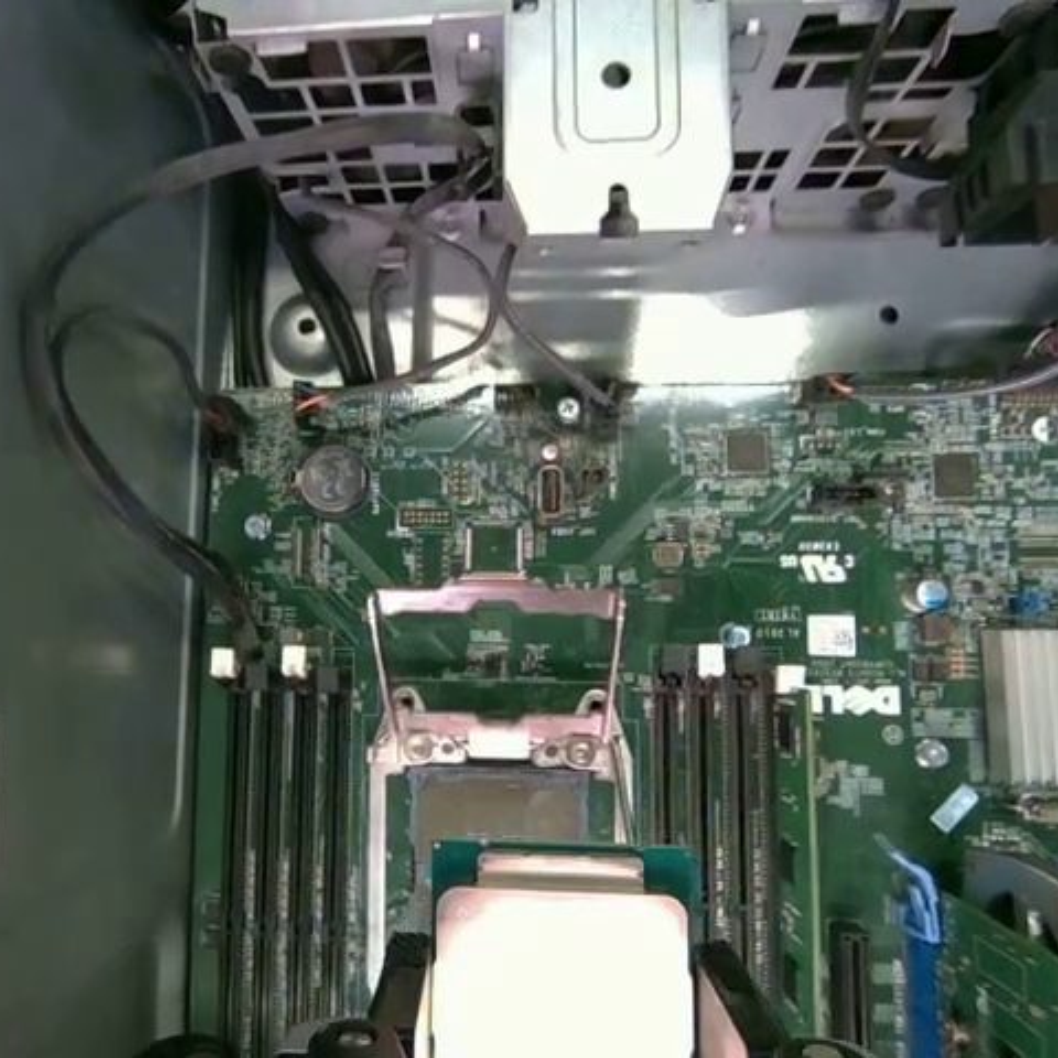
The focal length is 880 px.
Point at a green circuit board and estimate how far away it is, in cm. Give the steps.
Pixel: (752, 516)
Opposite edges: (202, 718), (982, 721)
Apparent size = sqrt((982 - 202)^2 + (721 - 718)^2) = 780 px
True size: about 22.3 cm
Distance = focal length * true size / apparent size = 880 * 22.3 / 780 = 25.2 cm
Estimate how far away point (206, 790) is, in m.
0.260
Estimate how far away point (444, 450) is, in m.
0.266
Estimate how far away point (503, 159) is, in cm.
19.1
